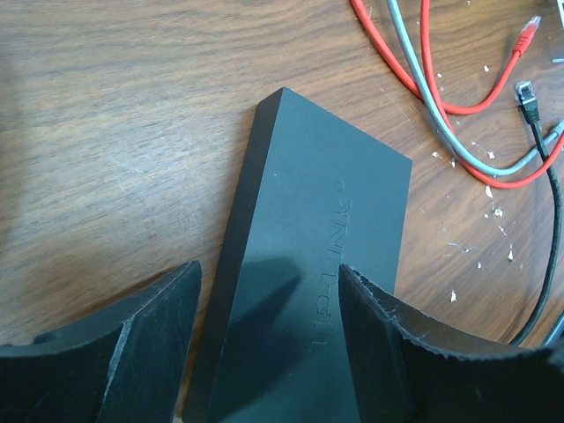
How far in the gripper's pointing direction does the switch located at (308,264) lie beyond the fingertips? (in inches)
0.4 inches
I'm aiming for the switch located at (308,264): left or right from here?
right
